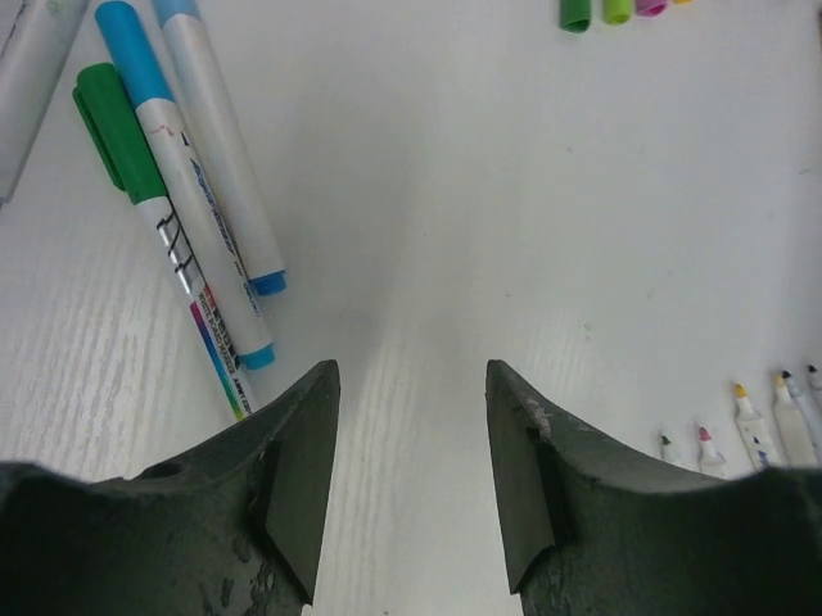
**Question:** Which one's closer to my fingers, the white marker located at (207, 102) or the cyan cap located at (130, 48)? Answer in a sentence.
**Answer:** Pretty sure it's the white marker.

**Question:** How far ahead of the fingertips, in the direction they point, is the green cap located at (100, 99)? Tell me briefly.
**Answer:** Roughly 2.5 inches ahead of the tips.

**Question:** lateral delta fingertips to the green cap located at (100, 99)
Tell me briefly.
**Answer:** About 3.7 inches left, I think.

